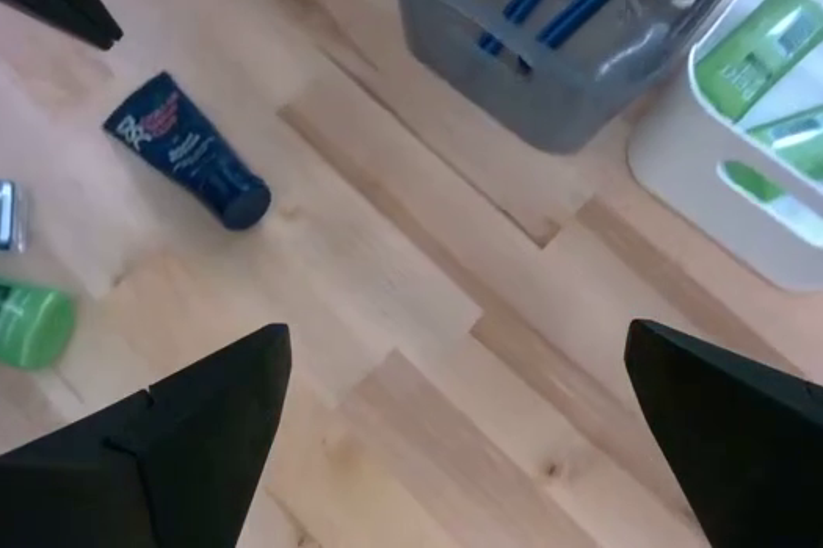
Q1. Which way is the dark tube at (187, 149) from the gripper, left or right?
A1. Left.

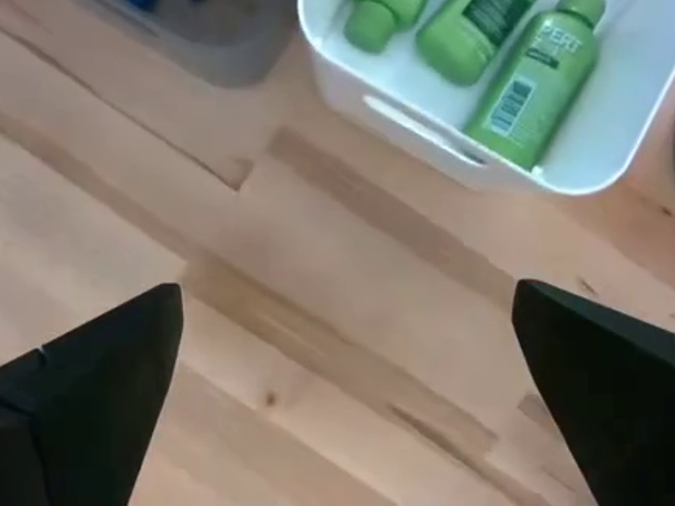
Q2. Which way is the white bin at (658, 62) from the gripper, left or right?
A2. Right.

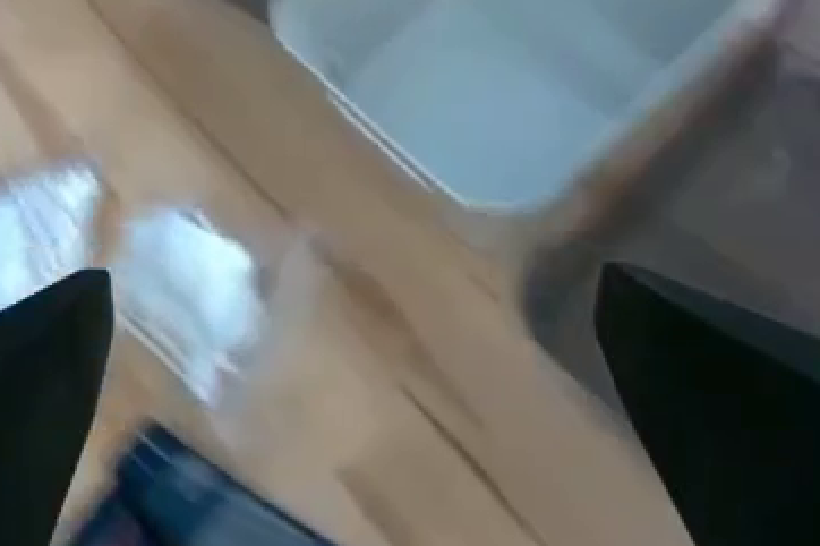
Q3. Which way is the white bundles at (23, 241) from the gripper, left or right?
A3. Left.

